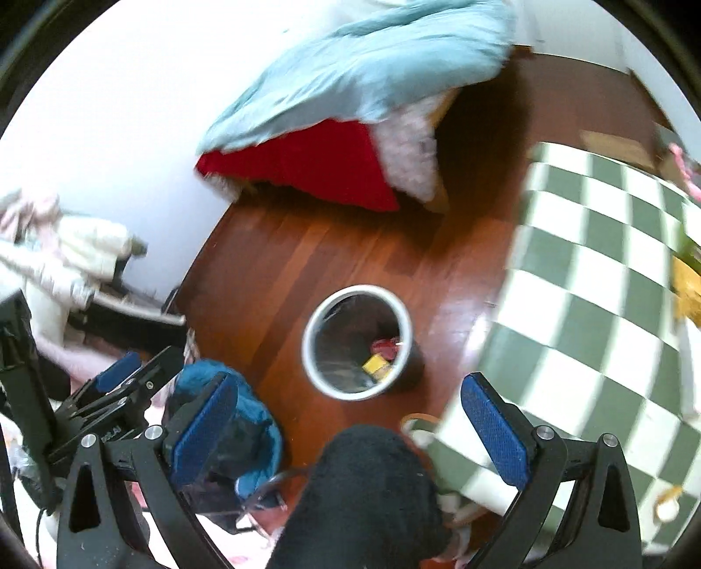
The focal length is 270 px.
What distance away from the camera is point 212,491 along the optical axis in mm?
578

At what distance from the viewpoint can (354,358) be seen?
0.73 m

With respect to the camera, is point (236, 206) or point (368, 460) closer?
point (368, 460)

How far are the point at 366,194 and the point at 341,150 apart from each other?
19.5 cm

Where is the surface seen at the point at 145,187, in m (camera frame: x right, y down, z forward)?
(-1.280, -0.700, 1.246)

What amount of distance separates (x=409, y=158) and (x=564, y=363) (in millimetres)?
623

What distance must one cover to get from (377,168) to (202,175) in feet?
4.55

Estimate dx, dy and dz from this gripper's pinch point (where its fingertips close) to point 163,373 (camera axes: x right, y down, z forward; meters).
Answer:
(-0.120, 0.012, 0.011)

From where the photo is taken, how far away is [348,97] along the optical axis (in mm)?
548

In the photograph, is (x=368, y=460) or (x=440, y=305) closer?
(x=368, y=460)

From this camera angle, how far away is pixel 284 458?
805 millimetres

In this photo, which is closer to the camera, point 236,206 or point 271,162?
point 271,162

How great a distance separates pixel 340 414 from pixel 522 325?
661 mm

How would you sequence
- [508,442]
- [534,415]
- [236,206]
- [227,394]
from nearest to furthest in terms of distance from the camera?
1. [508,442]
2. [227,394]
3. [534,415]
4. [236,206]

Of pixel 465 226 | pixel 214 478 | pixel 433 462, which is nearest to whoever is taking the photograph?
pixel 433 462

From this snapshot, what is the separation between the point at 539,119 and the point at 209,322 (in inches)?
80.28

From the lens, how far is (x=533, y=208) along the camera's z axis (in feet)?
1.02

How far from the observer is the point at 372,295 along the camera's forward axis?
1.951 ft

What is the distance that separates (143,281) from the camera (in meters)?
1.44

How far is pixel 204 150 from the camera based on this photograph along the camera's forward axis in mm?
1329

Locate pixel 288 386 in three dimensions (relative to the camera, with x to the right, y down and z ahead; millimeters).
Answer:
(-218, 319, 931)

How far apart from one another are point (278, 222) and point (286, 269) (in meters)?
0.36

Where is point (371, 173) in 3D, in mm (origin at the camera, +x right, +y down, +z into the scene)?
(72, -399, 802)

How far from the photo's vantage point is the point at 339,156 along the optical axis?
81.0cm

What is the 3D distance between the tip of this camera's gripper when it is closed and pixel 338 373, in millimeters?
544

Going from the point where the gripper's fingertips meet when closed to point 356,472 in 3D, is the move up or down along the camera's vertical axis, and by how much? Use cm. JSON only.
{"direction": "down", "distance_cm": 17.8}

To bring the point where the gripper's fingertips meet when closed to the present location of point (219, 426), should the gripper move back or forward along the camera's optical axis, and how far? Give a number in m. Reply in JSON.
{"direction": "back", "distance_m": 0.043}
